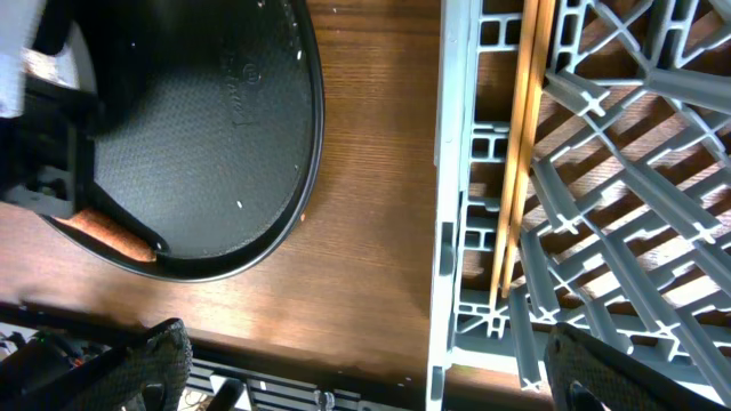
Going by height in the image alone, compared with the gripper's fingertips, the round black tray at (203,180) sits higher.
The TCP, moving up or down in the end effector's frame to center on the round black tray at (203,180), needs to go 4.5 centimetres down.
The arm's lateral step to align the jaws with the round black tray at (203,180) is 14.1 centimetres left.
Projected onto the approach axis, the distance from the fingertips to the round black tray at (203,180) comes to 23.2 centimetres.
